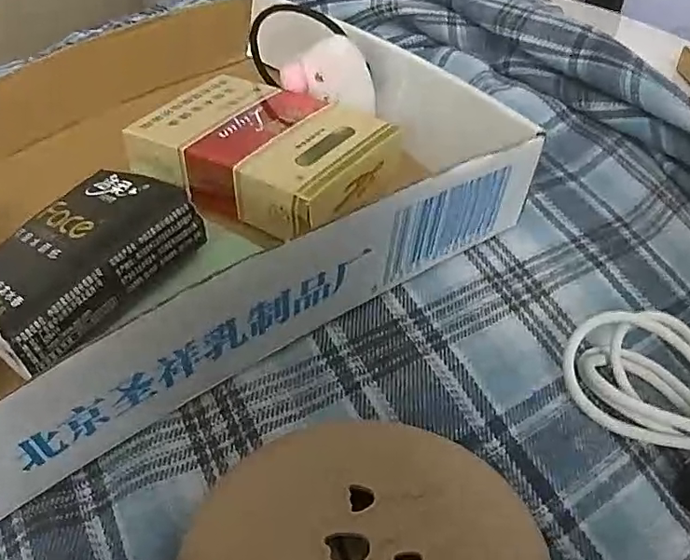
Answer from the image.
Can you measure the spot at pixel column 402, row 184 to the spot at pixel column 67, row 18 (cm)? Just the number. 98
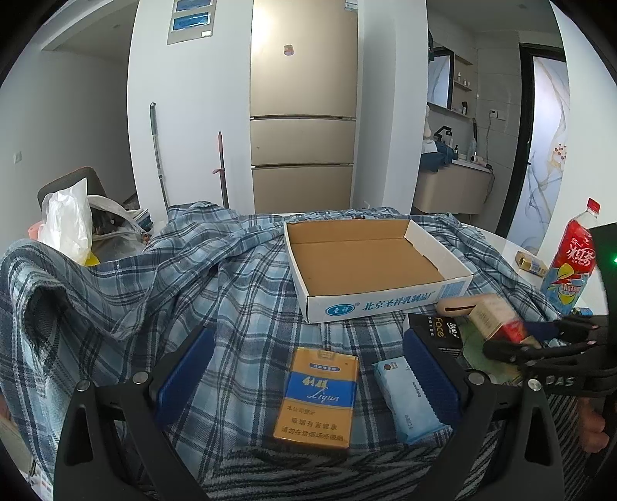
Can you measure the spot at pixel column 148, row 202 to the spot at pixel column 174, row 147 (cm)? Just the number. 47
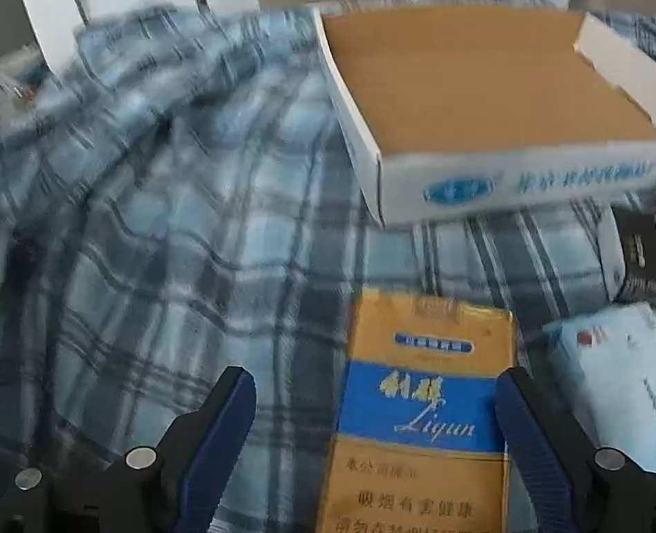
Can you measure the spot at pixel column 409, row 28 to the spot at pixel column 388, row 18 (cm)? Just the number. 2
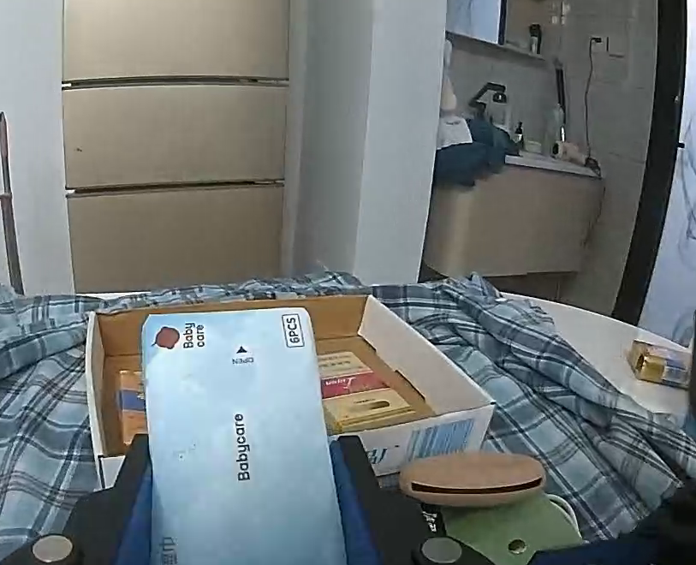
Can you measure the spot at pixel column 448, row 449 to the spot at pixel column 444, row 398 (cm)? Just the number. 6
